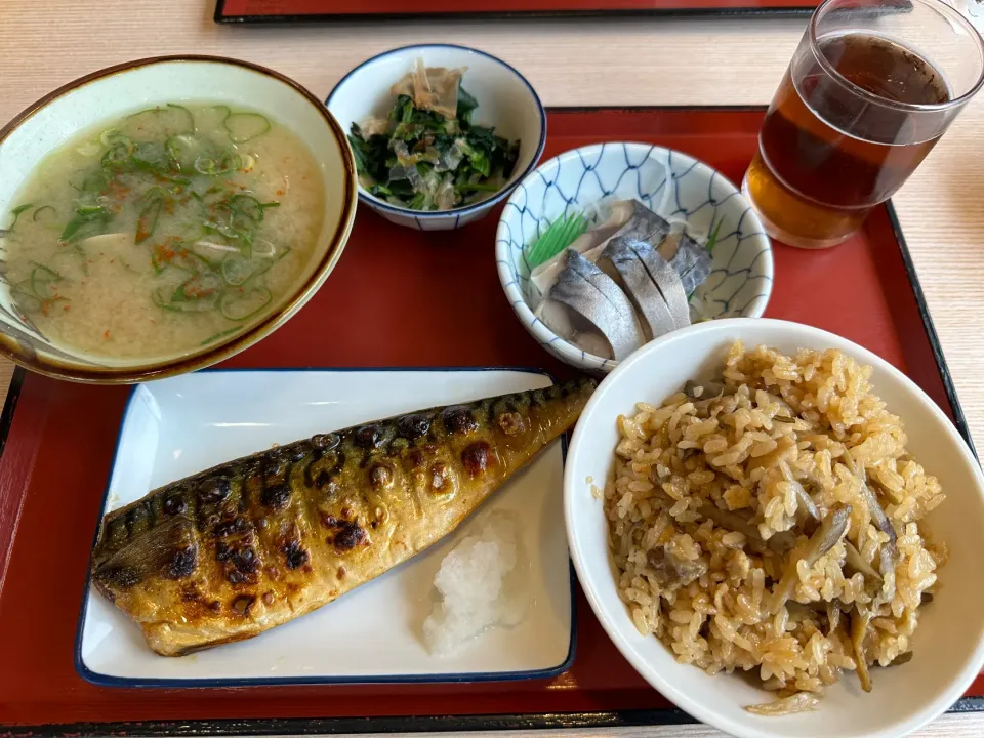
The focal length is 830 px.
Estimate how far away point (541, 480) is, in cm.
32.4
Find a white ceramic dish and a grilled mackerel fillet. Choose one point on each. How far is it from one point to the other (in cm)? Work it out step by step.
White ceramic dish: pixel (371, 607), depth ~ 30.3 cm
Grilled mackerel fillet: pixel (314, 515), depth ~ 29.4 cm
Offset in the image plane ~ 4.0 cm
Depth offset = 30.3 - 29.4 = 0.9 cm
Total distance = sqrt(offset in the image plane**2 + depth offset**2) = sqrt(4.0**2 + 0.9**2) = 4.1 cm
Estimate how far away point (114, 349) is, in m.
0.309
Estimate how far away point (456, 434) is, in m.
0.314
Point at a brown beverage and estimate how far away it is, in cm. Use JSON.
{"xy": [833, 158], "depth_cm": 34.6}
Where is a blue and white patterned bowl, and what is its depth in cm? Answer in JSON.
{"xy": [659, 194], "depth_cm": 38.4}
